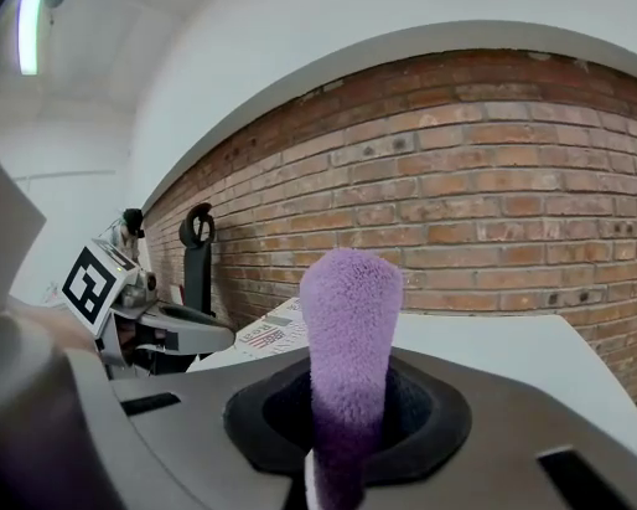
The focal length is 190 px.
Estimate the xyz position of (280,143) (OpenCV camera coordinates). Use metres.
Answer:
(-0.143, -0.391, 0.607)

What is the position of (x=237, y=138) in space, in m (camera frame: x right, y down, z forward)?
(-0.372, -0.506, 0.734)

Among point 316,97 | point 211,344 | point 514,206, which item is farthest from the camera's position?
point 316,97

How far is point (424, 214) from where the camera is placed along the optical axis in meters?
0.40

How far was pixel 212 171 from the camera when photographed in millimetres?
878

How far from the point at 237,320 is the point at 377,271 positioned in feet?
3.57

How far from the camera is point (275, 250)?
2.305 feet

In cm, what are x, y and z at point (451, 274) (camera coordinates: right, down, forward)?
(32.8, 5.1, 39.0)

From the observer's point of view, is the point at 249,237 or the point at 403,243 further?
the point at 249,237

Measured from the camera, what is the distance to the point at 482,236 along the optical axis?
0.33m

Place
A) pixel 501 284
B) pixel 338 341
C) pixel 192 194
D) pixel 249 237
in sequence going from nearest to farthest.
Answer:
1. pixel 338 341
2. pixel 501 284
3. pixel 249 237
4. pixel 192 194

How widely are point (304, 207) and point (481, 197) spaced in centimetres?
50.1

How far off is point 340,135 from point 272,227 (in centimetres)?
39.4

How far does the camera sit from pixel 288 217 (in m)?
0.64

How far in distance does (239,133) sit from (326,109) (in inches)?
17.35

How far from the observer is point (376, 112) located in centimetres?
41.5

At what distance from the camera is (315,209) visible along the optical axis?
574mm

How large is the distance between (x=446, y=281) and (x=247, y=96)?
0.79 meters

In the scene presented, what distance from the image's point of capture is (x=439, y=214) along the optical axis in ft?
1.26

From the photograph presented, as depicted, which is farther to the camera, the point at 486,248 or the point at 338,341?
the point at 486,248

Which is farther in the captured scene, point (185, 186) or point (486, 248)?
point (185, 186)

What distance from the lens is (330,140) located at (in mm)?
506

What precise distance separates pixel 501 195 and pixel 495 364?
364mm
